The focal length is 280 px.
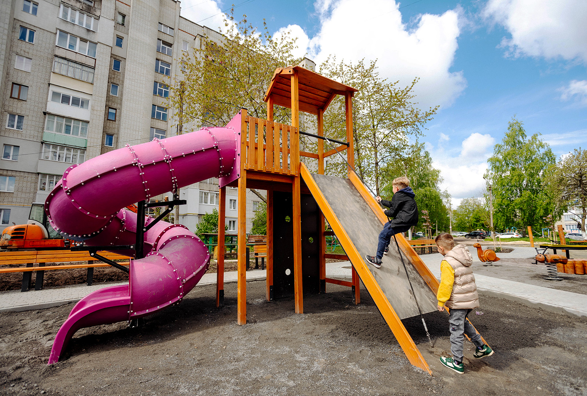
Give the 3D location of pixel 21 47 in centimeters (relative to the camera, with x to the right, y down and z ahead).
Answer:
(-2070, -1144, 2120)

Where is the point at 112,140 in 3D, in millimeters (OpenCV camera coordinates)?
(-15768, -5022, 24250)

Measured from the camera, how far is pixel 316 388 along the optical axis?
8.87 feet

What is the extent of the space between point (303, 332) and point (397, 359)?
1.49m

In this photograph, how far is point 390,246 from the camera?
16.2 ft

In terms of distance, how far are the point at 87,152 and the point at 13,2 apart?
11.9 metres

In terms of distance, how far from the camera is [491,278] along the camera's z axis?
30.6ft

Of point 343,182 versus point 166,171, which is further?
point 343,182

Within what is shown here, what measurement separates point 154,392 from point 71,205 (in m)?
2.74

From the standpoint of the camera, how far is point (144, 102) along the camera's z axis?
2530 cm

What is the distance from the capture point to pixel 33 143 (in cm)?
2117

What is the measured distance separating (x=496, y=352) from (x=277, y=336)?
288 centimetres

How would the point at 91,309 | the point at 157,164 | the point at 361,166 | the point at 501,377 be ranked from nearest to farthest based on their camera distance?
the point at 501,377
the point at 91,309
the point at 157,164
the point at 361,166

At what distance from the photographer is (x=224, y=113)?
14.3 m

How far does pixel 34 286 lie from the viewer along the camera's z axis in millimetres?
7707

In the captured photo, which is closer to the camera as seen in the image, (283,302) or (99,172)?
(99,172)

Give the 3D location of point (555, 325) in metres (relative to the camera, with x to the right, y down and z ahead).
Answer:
(4.36, 2.13, 4.64)

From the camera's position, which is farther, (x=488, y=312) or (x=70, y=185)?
(x=488, y=312)

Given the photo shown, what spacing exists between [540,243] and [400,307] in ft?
117

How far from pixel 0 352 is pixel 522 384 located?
6122 millimetres

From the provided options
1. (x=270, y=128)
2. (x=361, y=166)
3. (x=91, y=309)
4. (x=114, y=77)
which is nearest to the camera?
(x=91, y=309)

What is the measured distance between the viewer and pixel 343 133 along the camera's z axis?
16094 mm

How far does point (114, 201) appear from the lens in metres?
4.11
